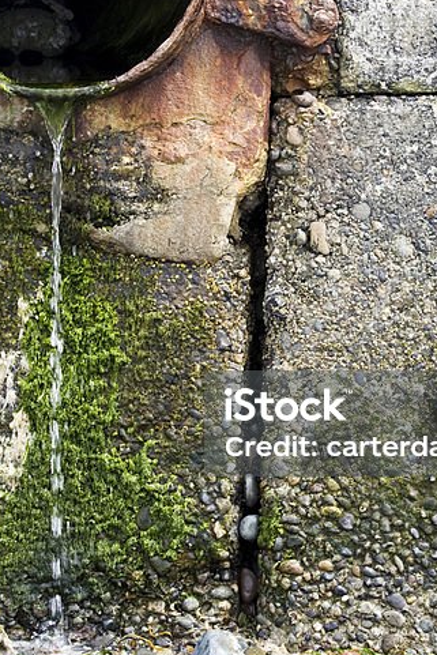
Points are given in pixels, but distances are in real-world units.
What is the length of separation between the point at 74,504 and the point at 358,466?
2.19ft

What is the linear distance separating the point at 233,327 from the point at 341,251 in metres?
0.31

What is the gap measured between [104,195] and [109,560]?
84 cm

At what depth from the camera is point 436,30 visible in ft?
9.27

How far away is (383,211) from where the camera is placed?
9.45 ft

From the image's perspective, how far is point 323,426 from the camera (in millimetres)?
2937

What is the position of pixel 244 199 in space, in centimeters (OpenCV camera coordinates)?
(6, -30, 291)

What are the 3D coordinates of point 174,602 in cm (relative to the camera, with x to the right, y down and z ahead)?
(-10, 63, 300)

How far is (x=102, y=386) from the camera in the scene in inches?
117

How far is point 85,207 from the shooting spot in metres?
2.92

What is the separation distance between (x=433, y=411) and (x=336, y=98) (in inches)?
29.8

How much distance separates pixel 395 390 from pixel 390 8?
0.88m

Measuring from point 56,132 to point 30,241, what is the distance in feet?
0.87

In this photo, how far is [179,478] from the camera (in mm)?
2975

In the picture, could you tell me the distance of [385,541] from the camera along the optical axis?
2918 millimetres

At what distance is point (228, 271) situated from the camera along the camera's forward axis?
115 inches

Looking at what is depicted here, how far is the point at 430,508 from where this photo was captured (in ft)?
9.56

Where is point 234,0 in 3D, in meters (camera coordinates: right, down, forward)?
(0.03, -0.73, 2.78)
